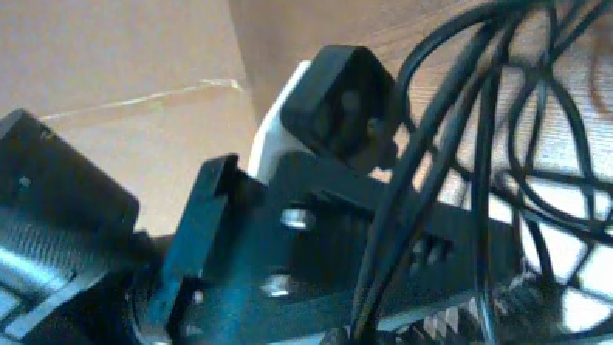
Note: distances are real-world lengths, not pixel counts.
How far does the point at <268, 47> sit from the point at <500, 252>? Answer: ~57.8 cm
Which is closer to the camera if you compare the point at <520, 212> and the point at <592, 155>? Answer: The point at <592, 155> is nearer.
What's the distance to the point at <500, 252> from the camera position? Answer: I'd estimate 12.2 cm.
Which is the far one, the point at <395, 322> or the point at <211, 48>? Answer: Looks like the point at <211, 48>.
